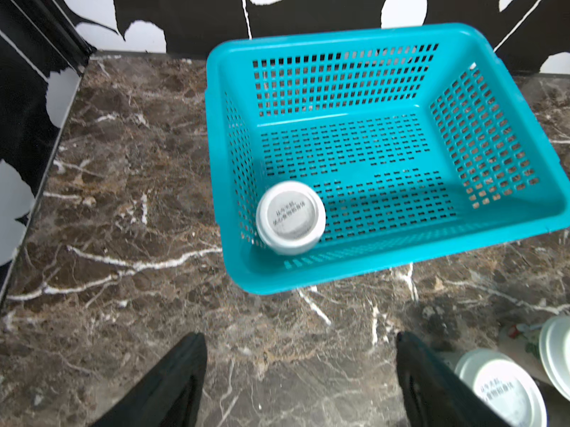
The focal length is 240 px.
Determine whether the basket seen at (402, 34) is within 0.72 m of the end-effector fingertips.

yes

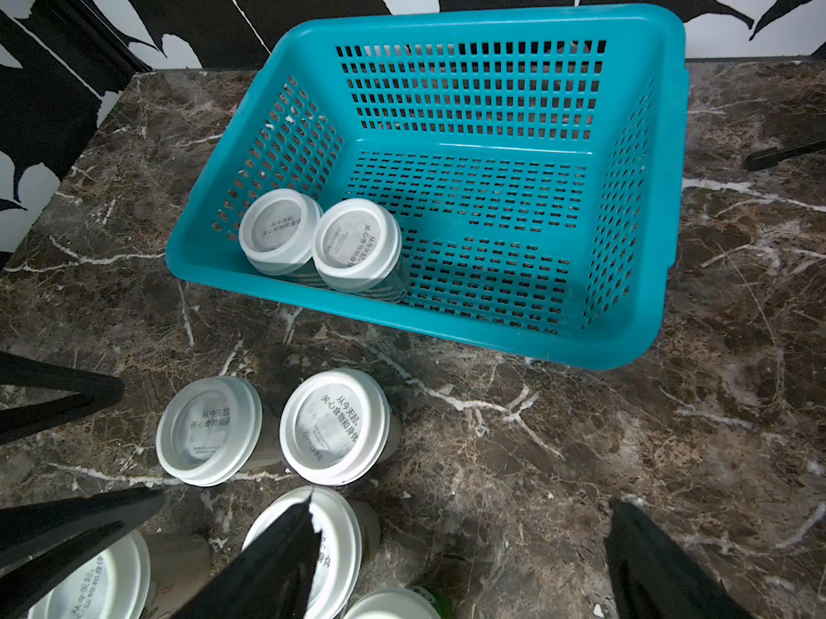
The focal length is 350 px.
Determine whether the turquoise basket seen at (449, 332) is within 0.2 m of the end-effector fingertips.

yes

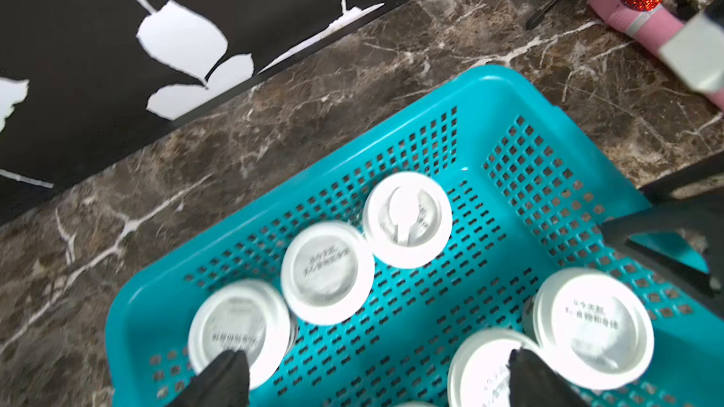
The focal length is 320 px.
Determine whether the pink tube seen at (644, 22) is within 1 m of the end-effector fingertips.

yes

